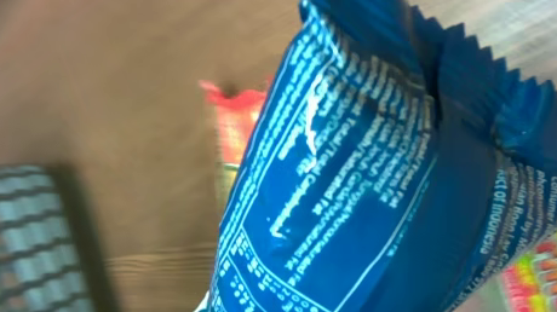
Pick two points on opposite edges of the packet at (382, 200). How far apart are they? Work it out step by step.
Real size ~ 5.4 cm
Opposite edges: (245, 154), (525, 249)
Apparent size = sqrt((525 - 245)**2 + (249 - 154)**2) = 296 px
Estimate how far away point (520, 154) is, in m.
0.072
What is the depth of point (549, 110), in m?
0.075
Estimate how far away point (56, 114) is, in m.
0.528
